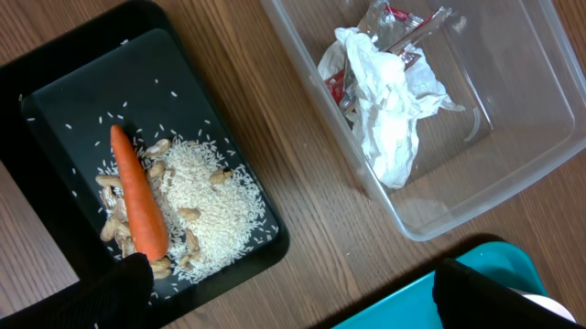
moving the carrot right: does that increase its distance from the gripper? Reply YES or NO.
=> NO
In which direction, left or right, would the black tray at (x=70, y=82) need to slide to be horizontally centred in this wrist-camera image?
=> right
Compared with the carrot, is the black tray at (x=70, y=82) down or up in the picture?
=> up
